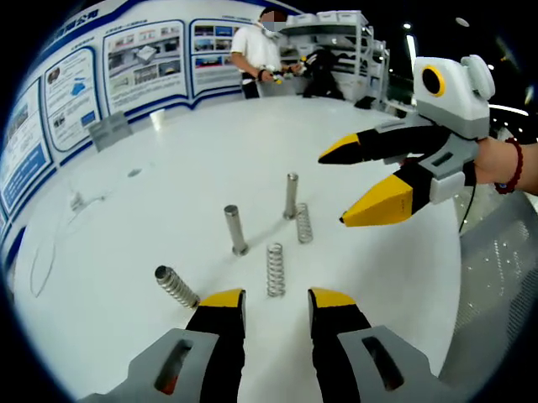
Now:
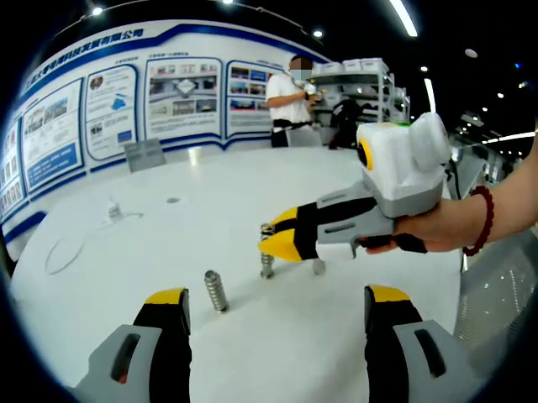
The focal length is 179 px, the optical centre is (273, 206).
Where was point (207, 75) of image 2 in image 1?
[168, 37]
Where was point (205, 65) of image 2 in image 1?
[166, 28]
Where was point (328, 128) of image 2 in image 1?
[301, 78]
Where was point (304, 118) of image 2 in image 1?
[276, 69]
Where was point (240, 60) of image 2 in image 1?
[204, 18]
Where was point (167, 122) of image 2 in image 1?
[130, 92]
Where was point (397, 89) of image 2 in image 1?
[376, 41]
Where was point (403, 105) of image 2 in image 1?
[381, 58]
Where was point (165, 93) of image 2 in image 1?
[125, 64]
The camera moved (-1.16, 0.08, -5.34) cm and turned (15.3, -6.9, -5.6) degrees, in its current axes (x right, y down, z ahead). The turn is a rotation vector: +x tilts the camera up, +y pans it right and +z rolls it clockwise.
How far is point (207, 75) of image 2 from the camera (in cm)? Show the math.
Match in image 1: (168, 37)
Lens distortion: too large to triangulate
Estimated depth ≈ 162.4 cm
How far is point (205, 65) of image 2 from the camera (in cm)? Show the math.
Match in image 1: (166, 28)
Lens distortion: too large to triangulate
Estimated depth ≈ 153.8 cm
